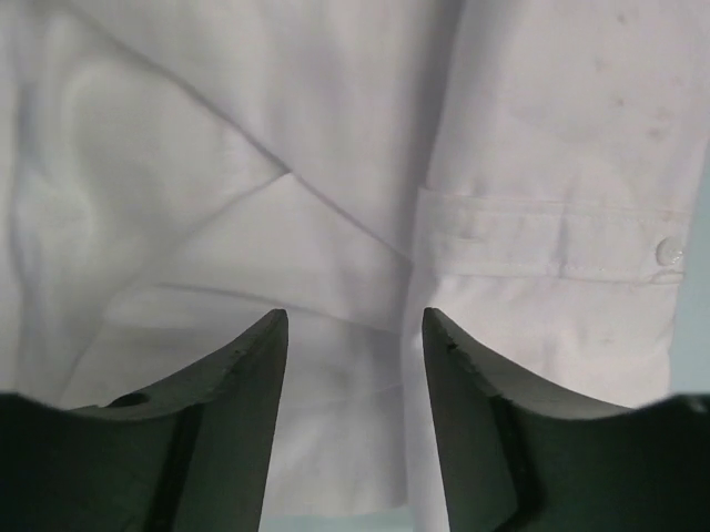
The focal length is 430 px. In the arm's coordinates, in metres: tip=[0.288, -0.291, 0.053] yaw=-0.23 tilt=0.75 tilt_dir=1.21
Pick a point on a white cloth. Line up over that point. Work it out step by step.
White cloth: pixel (353, 165)
Where the gripper would land: (346, 298)
Error right in the picture ≈ 0.003 m
Error up in the picture ≈ 0.052 m
Picture right, in the arm's axes = (cos(yaw), sin(yaw)) = (cos(-0.23), sin(-0.23)) = (0.974, -0.228)
Picture up, in the arm's axes = (-sin(yaw), cos(yaw)) = (0.228, 0.974)
Move = error right × picture right + error up × picture up = 0.003 × (0.974, -0.228) + 0.052 × (0.228, 0.974) = (0.015, 0.050) m
New position = tip + move = (0.288, -0.291) + (0.015, 0.050) = (0.303, -0.241) m
Length of the move = √(0.015² + 0.050²) = 0.052 m
Lined up before the move (within 0.02 m)? 0.052 ≥ 0.02, so no
